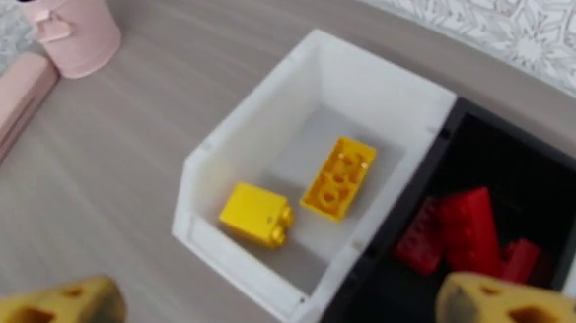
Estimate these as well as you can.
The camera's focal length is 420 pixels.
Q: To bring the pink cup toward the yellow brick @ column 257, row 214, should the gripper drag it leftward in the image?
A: No
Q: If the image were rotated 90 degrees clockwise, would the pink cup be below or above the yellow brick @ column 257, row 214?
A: Above
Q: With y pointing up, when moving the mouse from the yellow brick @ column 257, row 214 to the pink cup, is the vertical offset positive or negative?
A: Positive
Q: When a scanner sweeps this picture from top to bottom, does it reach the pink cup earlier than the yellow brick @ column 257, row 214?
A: Yes
